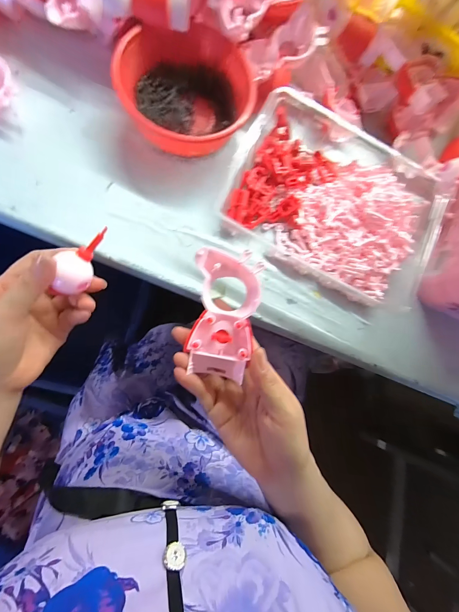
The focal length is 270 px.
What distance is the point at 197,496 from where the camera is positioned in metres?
0.308

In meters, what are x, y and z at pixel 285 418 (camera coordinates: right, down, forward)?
(0.043, 0.087, 0.209)

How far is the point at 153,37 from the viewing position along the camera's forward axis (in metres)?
0.285

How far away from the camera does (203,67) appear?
12.17 inches

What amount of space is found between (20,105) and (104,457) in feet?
1.322

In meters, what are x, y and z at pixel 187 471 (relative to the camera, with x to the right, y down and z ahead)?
(-0.050, 0.199, 0.324)

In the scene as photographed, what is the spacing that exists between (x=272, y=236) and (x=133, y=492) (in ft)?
1.054

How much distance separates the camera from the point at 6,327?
0.698ft

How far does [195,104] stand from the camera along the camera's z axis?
1.048 feet

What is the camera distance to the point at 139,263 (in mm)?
284

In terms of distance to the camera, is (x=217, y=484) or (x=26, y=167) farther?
(x=217, y=484)

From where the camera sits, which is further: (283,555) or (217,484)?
(217,484)

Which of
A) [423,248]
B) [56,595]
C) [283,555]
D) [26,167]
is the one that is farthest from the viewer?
[423,248]

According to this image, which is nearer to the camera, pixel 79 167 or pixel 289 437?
pixel 289 437

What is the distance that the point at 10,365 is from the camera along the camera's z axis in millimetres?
223

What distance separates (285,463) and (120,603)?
0.141 metres

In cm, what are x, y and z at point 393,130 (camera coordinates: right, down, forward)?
(20.7, -22.2, 35.4)

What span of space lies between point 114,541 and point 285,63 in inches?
18.74

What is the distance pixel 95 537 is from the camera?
0.667ft

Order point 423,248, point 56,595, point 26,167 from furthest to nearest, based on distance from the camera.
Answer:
point 423,248 → point 26,167 → point 56,595

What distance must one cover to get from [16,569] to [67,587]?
0.041 metres

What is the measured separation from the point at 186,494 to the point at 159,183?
34.6cm

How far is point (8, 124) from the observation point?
28.0 centimetres
